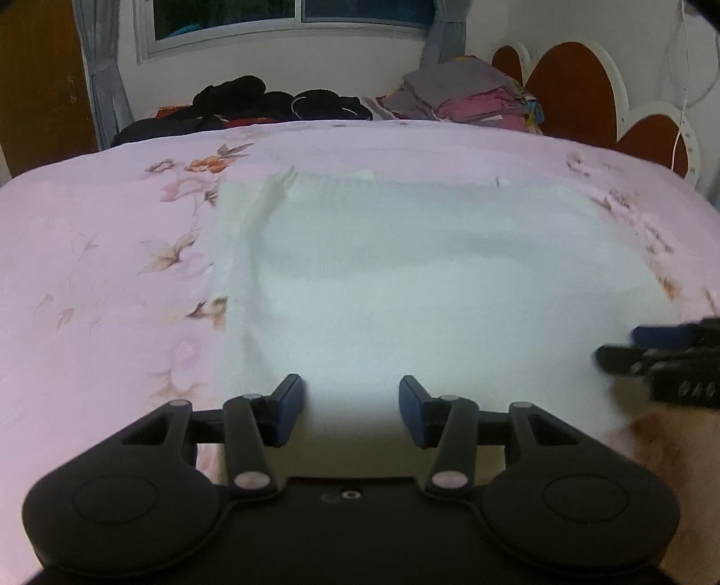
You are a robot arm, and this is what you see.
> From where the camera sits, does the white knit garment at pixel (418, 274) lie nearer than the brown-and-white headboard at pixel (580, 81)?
Yes
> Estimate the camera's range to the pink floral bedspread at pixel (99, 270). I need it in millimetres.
216 millimetres
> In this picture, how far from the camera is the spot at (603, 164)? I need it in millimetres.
492 millimetres
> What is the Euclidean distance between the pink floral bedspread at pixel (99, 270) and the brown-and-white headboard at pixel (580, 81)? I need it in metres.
1.718 metres
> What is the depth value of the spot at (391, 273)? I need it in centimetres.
22.8 centimetres
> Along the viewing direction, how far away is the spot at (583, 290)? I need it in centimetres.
23.1 centimetres
